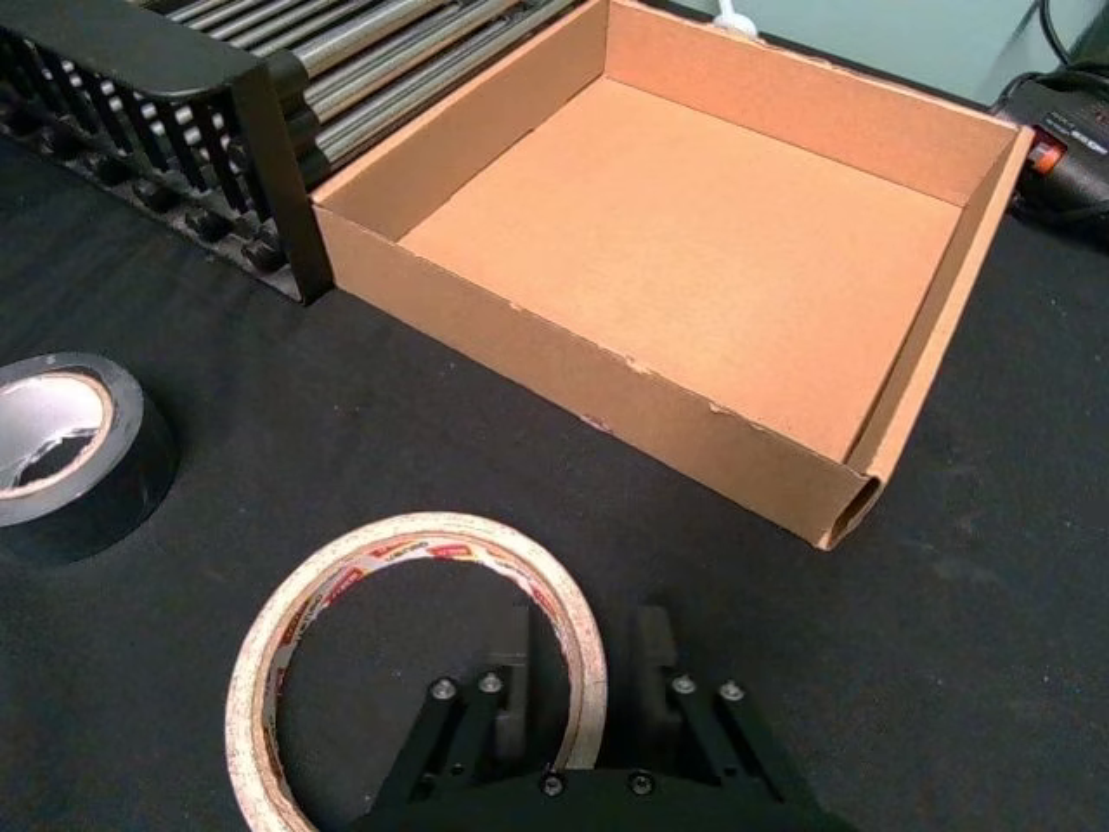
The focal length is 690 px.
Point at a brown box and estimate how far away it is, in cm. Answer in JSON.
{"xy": [714, 238], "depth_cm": 27.9}
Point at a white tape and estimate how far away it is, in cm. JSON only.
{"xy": [468, 538], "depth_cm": 19.5}
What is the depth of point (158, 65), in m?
0.18
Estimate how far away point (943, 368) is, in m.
0.24
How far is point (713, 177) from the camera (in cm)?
30.3
